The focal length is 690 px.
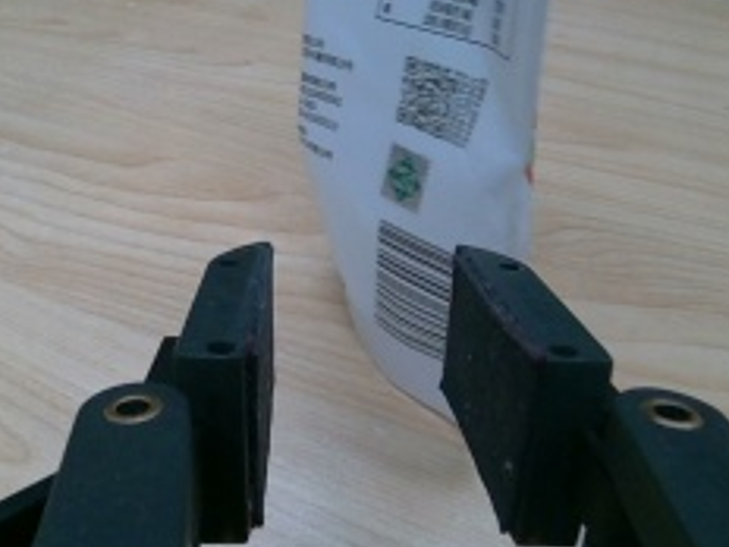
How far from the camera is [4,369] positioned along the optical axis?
0.178 m

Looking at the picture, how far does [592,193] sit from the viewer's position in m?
0.267

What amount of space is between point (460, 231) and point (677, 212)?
15.2 centimetres

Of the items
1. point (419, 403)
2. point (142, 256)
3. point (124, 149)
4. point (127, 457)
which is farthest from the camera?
point (124, 149)

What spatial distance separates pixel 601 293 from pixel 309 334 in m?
0.094

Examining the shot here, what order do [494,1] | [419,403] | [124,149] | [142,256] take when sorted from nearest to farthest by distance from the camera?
[494,1]
[419,403]
[142,256]
[124,149]

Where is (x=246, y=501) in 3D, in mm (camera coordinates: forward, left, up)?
(77, 14, -26)

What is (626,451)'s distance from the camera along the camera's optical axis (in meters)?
0.069

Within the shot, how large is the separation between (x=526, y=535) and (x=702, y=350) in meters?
0.148

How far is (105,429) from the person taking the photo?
6.5 centimetres

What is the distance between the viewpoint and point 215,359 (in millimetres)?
73

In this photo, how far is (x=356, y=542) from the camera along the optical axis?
0.150 metres

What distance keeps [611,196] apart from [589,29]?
0.173 metres

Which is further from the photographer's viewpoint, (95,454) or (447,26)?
(447,26)

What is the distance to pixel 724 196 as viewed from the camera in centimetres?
27.1

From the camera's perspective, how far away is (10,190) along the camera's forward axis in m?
0.242

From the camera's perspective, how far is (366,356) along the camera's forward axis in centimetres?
19.4

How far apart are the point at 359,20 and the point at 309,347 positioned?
0.294 feet

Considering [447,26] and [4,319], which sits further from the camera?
[4,319]

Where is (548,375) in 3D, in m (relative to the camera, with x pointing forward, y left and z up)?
(0.076, -0.020, -0.011)

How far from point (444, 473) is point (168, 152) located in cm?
17.2

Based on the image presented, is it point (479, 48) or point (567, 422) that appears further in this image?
point (479, 48)

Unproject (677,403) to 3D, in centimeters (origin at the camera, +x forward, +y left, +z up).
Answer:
(7.4, -3.2, -1.4)
